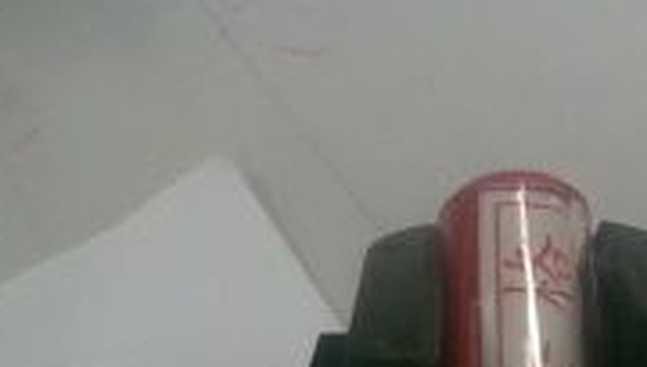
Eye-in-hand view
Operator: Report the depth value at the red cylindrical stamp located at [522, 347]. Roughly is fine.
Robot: It's about 82 millimetres away.
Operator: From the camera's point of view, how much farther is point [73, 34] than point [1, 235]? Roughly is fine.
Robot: It's 62 millimetres deeper.
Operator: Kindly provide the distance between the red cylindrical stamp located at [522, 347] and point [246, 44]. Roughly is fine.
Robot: Best guess: 248 millimetres.
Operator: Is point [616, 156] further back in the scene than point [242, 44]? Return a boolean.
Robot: false
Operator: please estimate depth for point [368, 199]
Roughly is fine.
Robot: The depth is 257 millimetres.
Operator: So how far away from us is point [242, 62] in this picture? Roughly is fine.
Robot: Roughly 309 millimetres from the viewpoint.
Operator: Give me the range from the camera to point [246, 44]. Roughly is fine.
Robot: The depth is 314 millimetres.
